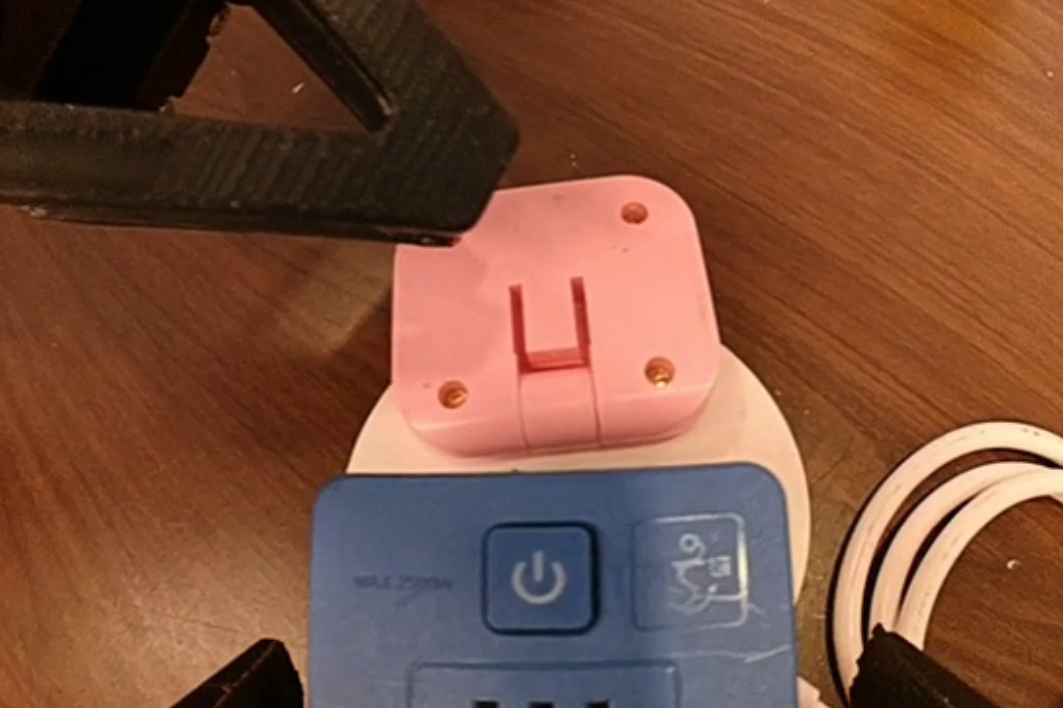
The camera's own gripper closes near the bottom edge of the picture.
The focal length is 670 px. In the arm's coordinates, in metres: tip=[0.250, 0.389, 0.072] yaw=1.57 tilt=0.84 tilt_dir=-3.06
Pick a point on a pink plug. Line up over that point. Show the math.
Pink plug: at (549, 309)
Where the gripper would land: (578, 689)
Gap right in the picture ~ -0.006 m
Gap up in the picture ~ 0.071 m
Picture right, in the arm's axes = (cos(yaw), sin(yaw)) = (cos(1.57), sin(1.57)) = (0.001, 1.000)
Picture up, in the arm's axes = (-sin(yaw), cos(yaw)) = (-1.000, 0.001)
Move = gap right * picture right + gap up * picture up = -0.006 * (0.001, 1.000) + 0.071 * (-1.000, 0.001) = (-0.071, -0.006) m
Goal = tip + move = (0.250, 0.389) + (-0.071, -0.006) = (0.179, 0.383) m
Distance to move = sqrt((-0.071)**2 + (-0.006)**2) = 0.071 m
Already lined up (within 0.02 m)? 0.071 >= 0.02, so no
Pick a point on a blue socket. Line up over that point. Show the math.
Blue socket: at (549, 652)
Where the gripper would land: (578, 689)
Gap right in the picture ~ 0.000 m
Gap up in the picture ~ 0.008 m
Picture right, in the arm's axes = (cos(yaw), sin(yaw)) = (cos(1.57), sin(1.57)) = (0.001, 1.000)
Picture up, in the arm's axes = (-sin(yaw), cos(yaw)) = (-1.000, 0.001)
Move = gap right * picture right + gap up * picture up = 0.000 * (0.001, 1.000) + 0.008 * (-1.000, 0.001) = (-0.008, 0.000) m
Goal = tip + move = (0.250, 0.389) + (-0.008, 0.000) = (0.242, 0.389) m
Distance to move = sqrt((-0.008)**2 + 0.000**2) = 0.008 m
Already lined up (within 0.02 m)? 0.008 < 0.02, so yes
